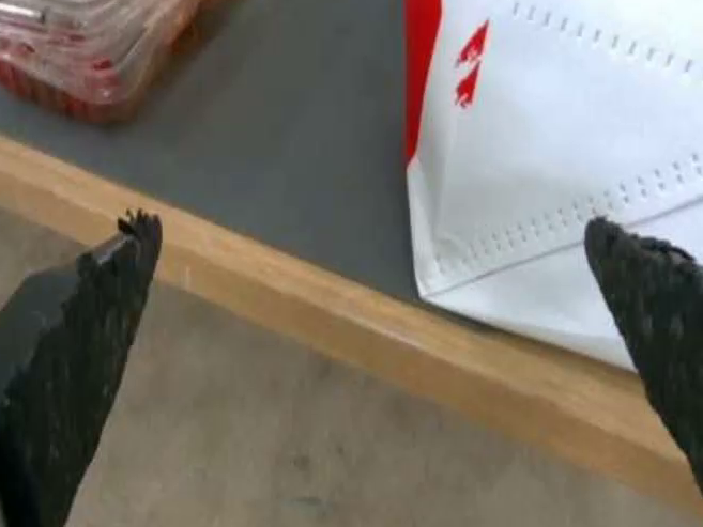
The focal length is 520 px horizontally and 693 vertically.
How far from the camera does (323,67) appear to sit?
32.1cm

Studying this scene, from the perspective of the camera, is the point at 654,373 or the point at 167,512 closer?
the point at 654,373

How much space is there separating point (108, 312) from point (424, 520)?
96.9 centimetres

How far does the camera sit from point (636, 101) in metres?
0.156

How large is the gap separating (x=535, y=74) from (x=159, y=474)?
95.5 cm

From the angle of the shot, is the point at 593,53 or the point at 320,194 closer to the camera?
the point at 593,53

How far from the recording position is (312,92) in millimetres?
304

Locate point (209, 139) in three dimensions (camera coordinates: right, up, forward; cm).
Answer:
(-7.5, 4.9, 27.0)

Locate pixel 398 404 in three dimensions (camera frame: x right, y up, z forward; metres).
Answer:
(0.097, -0.222, 1.109)

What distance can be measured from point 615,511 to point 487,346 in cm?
100.9

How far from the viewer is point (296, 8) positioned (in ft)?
1.192

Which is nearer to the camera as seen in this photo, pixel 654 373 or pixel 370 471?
pixel 654 373

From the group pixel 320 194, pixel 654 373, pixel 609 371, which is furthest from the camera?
pixel 320 194

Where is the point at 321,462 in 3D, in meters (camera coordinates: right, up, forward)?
(-0.060, -0.288, 1.017)

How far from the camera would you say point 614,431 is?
0.659 feet

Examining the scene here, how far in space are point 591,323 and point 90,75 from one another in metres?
0.233

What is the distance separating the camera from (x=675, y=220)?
6.60 inches

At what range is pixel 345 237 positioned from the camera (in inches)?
9.52

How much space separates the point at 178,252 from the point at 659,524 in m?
1.122

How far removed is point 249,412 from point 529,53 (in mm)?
965

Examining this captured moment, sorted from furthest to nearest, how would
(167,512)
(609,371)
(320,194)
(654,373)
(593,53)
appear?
(167,512) > (320,194) > (609,371) > (593,53) > (654,373)

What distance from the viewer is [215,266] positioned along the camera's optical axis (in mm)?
231

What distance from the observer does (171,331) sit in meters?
1.132
